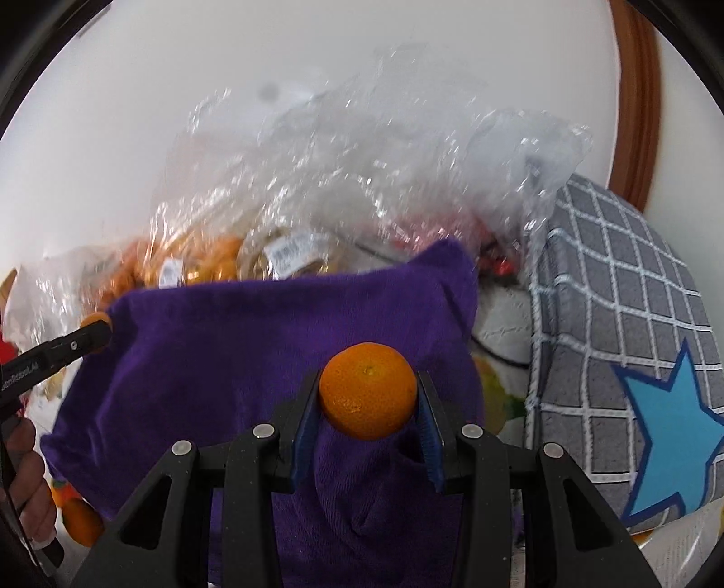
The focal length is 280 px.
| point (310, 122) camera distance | 24.2 centimetres |
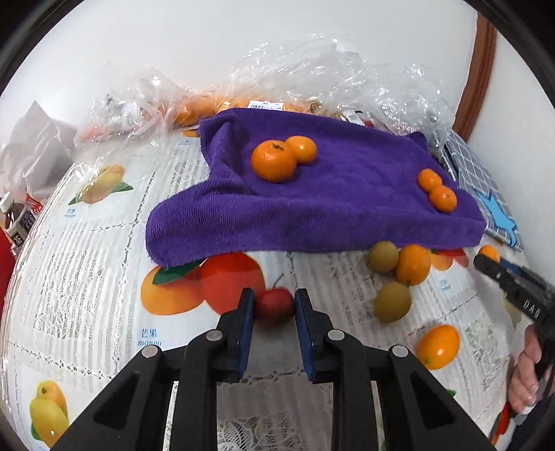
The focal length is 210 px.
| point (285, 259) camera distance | 15.3 centimetres |
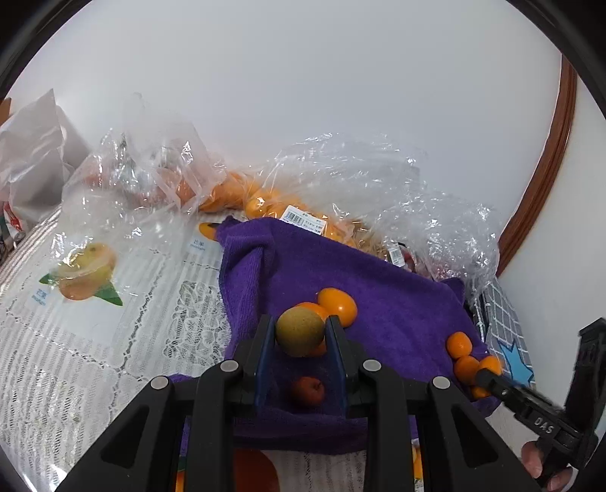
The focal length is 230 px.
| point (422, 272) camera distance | 34.2 centimetres |
